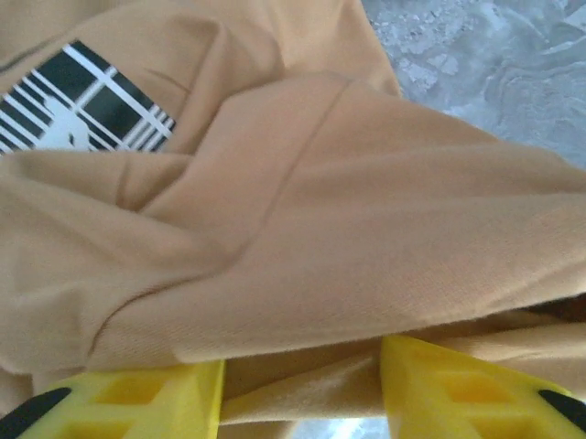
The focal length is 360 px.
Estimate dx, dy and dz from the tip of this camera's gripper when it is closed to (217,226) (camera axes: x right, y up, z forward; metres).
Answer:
(-0.022, 0.033, 0.001)

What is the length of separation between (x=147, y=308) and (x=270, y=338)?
0.03m

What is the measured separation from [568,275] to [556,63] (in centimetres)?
18.5

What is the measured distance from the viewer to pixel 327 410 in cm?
9.1

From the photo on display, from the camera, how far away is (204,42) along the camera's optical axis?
0.378ft

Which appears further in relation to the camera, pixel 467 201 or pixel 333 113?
pixel 333 113

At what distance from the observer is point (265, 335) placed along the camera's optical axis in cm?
7.1

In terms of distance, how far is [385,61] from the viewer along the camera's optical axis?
0.15m

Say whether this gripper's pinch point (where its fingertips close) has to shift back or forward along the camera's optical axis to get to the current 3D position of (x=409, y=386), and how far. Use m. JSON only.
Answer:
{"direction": "back", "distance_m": 0.022}

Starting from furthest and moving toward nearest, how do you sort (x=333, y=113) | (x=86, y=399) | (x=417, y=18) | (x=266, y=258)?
1. (x=417, y=18)
2. (x=333, y=113)
3. (x=266, y=258)
4. (x=86, y=399)

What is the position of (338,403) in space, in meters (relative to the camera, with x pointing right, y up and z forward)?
(0.011, -0.047, 0.092)

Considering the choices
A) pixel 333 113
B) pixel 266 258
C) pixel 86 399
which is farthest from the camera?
pixel 333 113

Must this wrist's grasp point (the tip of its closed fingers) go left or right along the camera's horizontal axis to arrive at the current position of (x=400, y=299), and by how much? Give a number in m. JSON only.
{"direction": "right", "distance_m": 0.018}

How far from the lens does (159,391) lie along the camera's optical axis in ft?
0.21

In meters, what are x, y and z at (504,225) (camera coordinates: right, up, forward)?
(0.040, -0.001, 0.069)

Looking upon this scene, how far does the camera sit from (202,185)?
0.322 ft

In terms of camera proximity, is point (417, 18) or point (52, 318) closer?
point (52, 318)

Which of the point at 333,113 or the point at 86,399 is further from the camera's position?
the point at 333,113

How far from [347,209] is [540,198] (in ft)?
0.14

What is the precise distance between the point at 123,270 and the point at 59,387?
25 mm

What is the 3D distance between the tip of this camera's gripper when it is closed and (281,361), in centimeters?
0.6

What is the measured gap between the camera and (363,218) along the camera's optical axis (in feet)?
0.28

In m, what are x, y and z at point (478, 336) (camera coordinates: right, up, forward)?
(0.045, -0.029, 0.089)

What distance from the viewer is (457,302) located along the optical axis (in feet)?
0.22

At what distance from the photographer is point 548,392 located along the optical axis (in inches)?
2.46

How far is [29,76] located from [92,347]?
8.6cm

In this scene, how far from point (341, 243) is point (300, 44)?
0.314 ft
